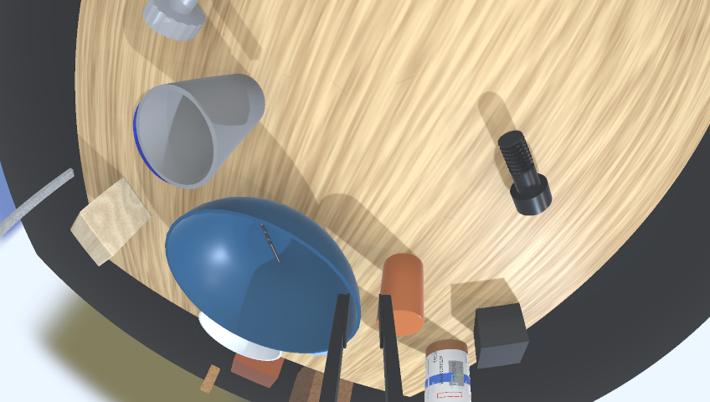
point <574, 181> depth from viewpoint: 195 mm
closest between the bolt at <524, 176> and the cube at <499, 335>: the bolt
point <189, 278> camera depth: 255 mm
camera-to-bowl at <253, 276> distance: 302 mm
